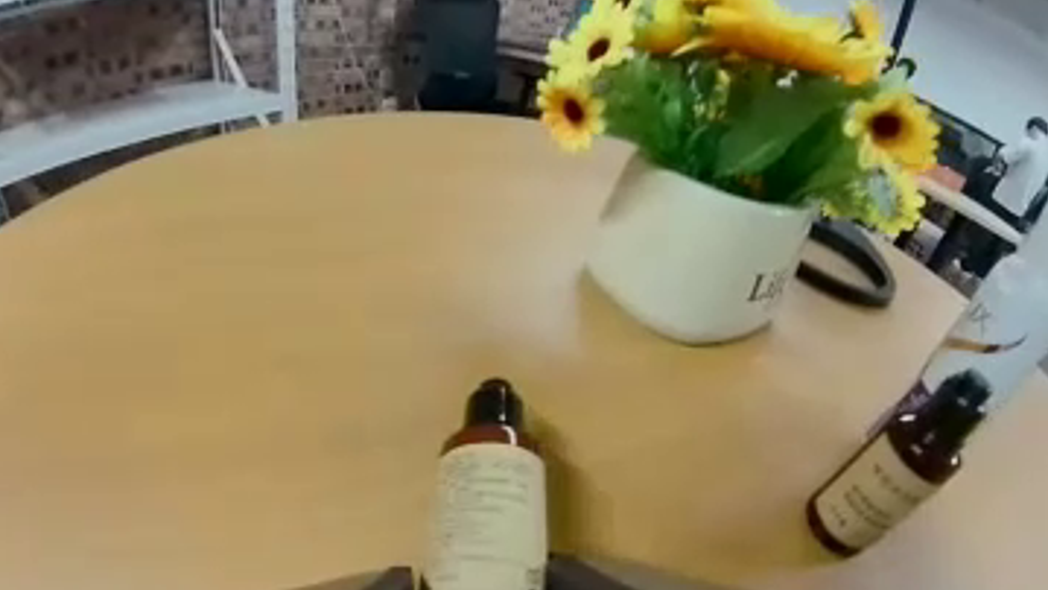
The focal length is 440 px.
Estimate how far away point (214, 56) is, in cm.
143.4
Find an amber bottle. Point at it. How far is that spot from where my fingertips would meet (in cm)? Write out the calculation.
Where the fingertips would meet: pixel (497, 542), depth ≈ 11.0 cm
Amber bottle: pixel (488, 556), depth ≈ 9.7 cm
Ahead = object depth - fingertip depth = 9.7 - 11.0 = -1.3 cm
Right of the fingertips ≈ -0.3 cm
Down from the fingertips ≈ -0.2 cm
Straight-line distance = √(ahead² + right² + down²) = √((-1.3)² + (-0.3)² + (-0.2)²) = 1.3 cm
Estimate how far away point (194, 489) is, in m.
0.131
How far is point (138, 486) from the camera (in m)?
0.128
